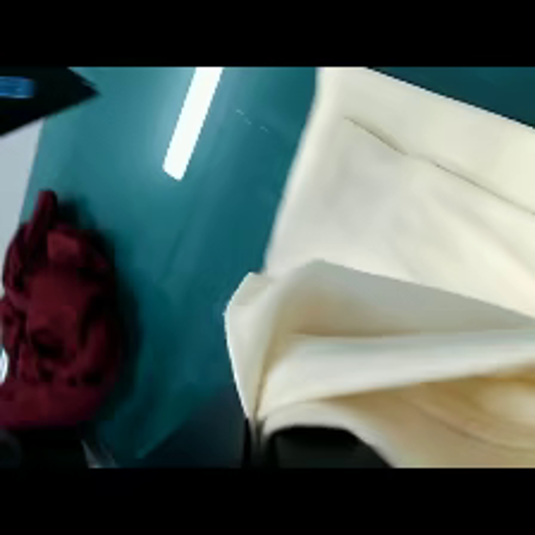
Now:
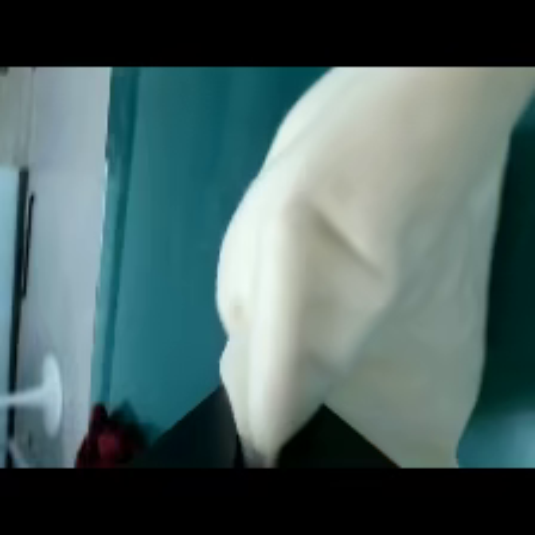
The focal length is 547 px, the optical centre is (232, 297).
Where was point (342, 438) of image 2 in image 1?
on the gripper
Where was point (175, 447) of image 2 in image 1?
on the gripper
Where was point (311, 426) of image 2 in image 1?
on the gripper
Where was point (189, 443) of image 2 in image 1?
on the gripper
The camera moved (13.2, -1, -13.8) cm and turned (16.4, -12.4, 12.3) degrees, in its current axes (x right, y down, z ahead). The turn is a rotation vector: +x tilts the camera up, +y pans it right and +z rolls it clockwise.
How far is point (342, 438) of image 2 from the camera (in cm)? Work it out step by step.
In image 1: it moves with the camera, so can't triangulate
Estimated depth ≈ 14.0 cm
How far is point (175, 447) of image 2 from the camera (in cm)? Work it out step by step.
In image 1: it moves with the camera, so can't triangulate
Estimated depth ≈ 13.6 cm
